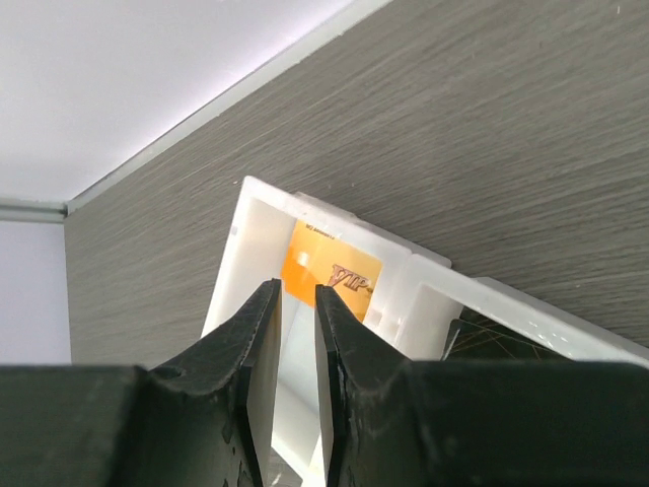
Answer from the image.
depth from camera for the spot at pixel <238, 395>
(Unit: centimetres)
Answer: 7.1 centimetres.
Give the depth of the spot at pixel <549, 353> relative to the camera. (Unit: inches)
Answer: 7.5 inches.
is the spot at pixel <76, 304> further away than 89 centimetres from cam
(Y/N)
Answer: N.
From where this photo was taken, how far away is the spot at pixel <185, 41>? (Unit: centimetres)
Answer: 33.5 centimetres.
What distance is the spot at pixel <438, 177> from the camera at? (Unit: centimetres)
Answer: 26.9 centimetres.
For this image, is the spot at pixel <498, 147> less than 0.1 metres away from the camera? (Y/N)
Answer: N.
